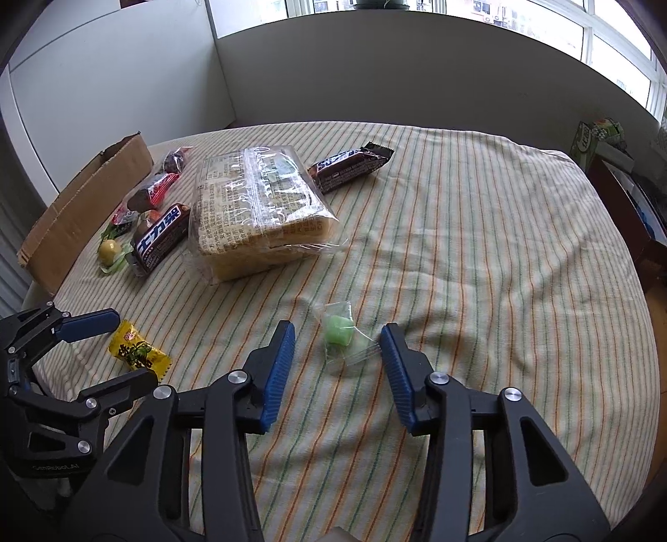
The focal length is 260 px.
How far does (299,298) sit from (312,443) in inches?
2.81

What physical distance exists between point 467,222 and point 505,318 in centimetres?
7.0

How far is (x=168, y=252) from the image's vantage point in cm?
17.2

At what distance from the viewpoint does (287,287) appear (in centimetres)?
13.6

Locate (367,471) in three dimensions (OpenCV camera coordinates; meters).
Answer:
(0.012, 0.081, 0.077)

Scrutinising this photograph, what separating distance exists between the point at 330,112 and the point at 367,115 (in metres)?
0.10

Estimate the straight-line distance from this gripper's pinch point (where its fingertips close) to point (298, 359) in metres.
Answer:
0.03

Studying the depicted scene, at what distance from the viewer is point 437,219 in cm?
15.6

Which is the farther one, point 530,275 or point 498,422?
point 530,275

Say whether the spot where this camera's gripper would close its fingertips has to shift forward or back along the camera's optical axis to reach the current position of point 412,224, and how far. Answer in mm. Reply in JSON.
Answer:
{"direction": "forward", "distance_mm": 25}

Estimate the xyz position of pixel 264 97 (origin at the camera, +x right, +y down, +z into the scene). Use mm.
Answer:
(-216, -510, 633)

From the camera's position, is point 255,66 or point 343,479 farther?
point 255,66

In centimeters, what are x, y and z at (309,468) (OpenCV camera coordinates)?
(-1.0, 8.1, 7.9)

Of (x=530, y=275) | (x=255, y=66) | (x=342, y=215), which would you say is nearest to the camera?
(x=530, y=275)

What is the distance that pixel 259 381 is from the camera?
75mm

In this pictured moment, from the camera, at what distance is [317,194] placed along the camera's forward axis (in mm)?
155

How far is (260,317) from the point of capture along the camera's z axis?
12.5cm

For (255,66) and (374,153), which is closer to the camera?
(374,153)

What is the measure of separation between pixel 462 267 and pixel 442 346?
5.0 centimetres

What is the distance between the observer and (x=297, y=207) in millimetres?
144

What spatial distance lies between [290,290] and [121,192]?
317 mm

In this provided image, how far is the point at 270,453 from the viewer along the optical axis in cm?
8.3

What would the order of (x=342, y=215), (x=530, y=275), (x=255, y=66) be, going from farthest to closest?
1. (x=255, y=66)
2. (x=342, y=215)
3. (x=530, y=275)

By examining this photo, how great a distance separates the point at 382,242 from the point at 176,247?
0.15 meters

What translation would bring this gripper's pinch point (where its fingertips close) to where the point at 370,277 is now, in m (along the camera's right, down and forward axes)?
(0.017, -0.031, 0.005)

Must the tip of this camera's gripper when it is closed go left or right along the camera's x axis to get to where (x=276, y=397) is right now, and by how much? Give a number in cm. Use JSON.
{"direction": "left", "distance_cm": 2.1}

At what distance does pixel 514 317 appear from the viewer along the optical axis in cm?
10.5
